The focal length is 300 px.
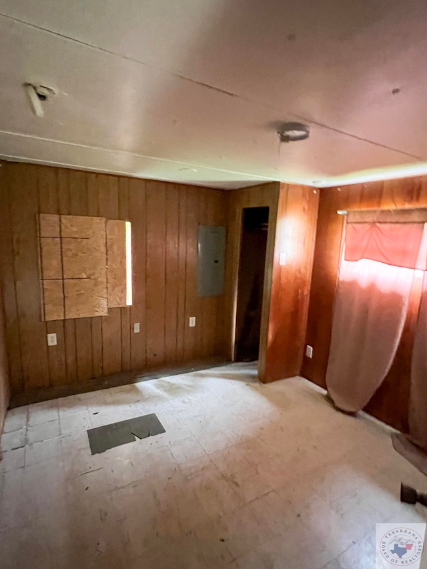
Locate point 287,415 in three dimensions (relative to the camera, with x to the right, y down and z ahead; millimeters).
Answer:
(677, 1189, 2719)

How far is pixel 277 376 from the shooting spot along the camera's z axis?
11.0 ft

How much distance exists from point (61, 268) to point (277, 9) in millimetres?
2722

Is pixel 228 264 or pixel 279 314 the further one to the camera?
pixel 228 264

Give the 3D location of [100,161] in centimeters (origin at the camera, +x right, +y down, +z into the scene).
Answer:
(-92, -99, 242)

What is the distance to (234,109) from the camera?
4.09 feet

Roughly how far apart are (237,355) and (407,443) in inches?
77.5

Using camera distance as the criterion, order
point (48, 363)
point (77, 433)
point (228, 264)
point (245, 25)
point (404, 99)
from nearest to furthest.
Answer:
point (245, 25)
point (404, 99)
point (77, 433)
point (48, 363)
point (228, 264)

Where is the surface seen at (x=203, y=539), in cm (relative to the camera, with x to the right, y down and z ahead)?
(-5, 136, 159)

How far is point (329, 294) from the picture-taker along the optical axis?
10.2ft

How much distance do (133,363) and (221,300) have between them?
1.32m

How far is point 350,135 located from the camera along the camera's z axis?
1481 millimetres

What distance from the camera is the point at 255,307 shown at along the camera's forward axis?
3.99 meters

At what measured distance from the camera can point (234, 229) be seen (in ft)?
11.9

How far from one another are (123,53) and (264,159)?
1331mm

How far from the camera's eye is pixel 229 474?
2.03 metres

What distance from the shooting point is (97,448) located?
7.22 feet

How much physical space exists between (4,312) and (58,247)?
0.74m

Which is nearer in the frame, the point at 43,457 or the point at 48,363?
the point at 43,457

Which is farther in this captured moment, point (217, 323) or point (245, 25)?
point (217, 323)

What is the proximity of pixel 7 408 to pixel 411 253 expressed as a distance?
354 centimetres

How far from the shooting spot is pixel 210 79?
1.02m

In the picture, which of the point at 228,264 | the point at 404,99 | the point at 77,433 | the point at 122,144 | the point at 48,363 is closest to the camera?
the point at 404,99
